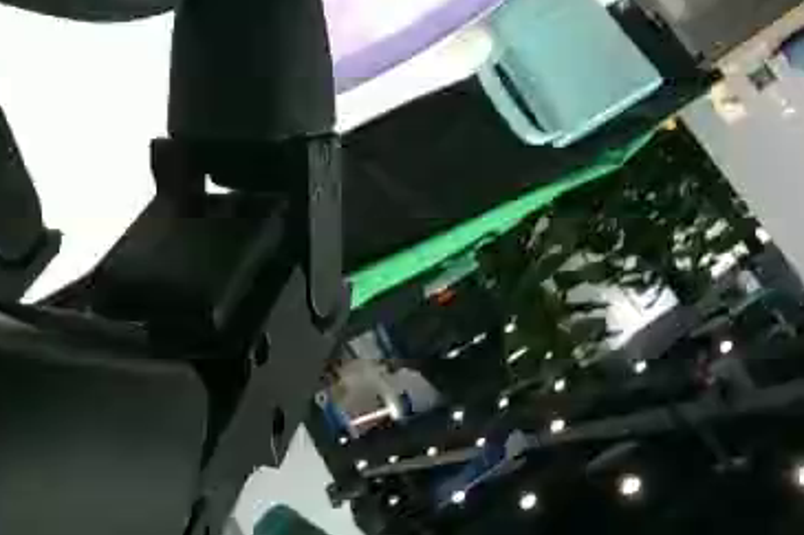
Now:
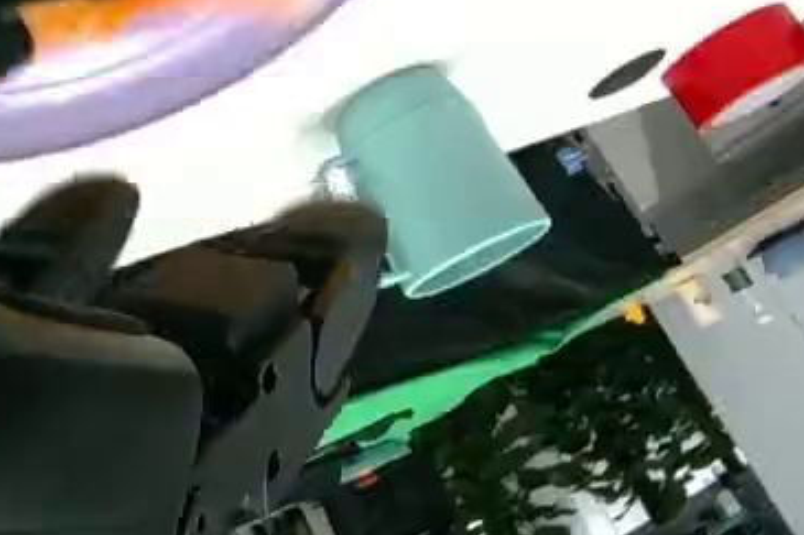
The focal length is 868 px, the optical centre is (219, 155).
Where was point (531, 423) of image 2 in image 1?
[564, 231]
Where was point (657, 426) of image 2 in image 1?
[682, 218]
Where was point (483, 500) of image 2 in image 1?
[524, 304]
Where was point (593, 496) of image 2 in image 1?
[625, 289]
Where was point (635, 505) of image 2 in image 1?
[664, 292]
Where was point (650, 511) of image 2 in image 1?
[678, 296]
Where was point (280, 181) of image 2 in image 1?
[434, 65]
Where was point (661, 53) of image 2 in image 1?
out of view
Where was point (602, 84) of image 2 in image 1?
out of view
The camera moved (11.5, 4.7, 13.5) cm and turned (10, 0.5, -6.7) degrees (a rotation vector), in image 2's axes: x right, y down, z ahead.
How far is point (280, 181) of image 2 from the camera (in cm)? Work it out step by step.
Match in image 1: (434, 65)
Lens distortion: small
Corrected for the turn = (434, 65) rotated by (-10, -0.5, 6.7) degrees = (426, 242)
Parallax in x = 426 − 280 = 146 px
Pixels from centre = 426 − 219 = 207 px
Depth = (focal length × move right − pixels from centre × move ahead) / parallax = (868 × 11.5 − 207 × 13.5) / 146 = (9982 − 2794.5) / 146 = 7187.5 / 146 = 49.2 cm
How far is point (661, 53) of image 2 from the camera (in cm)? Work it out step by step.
Match in image 1: out of view, so can't triangulate
Depth ≈ 57.8 cm
